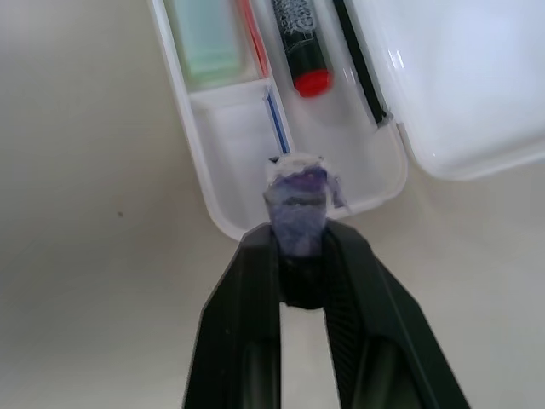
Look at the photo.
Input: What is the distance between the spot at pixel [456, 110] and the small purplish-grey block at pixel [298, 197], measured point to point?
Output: 11.5 centimeters.
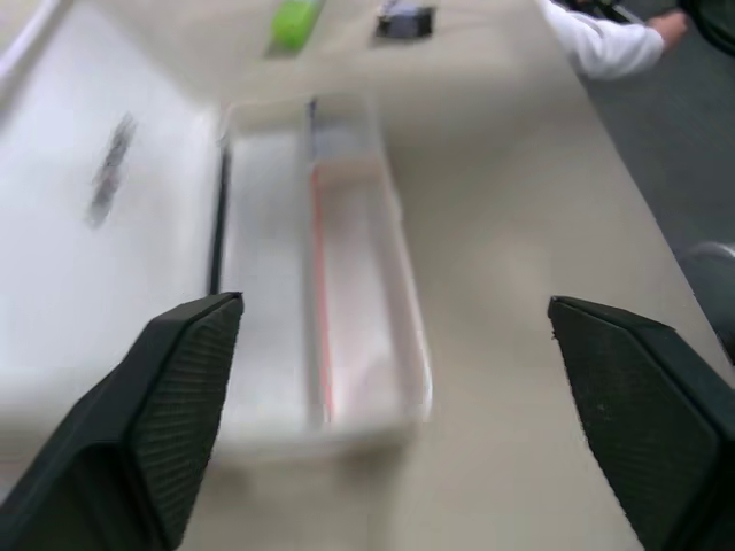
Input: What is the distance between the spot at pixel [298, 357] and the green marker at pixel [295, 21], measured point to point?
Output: 25.7 centimeters.
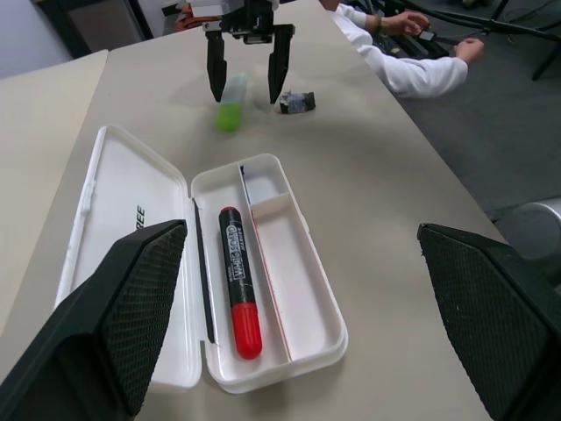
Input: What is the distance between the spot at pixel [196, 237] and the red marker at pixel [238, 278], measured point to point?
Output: 5.7 centimeters.
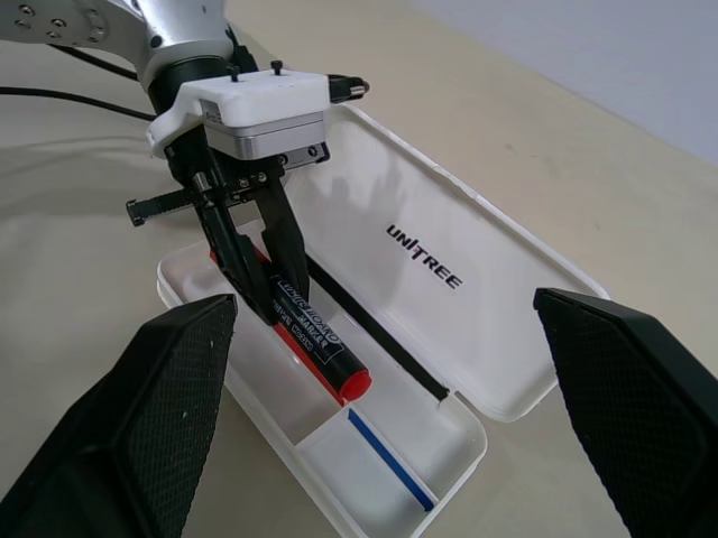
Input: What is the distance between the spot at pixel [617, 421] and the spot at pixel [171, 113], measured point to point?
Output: 19.4 centimeters.
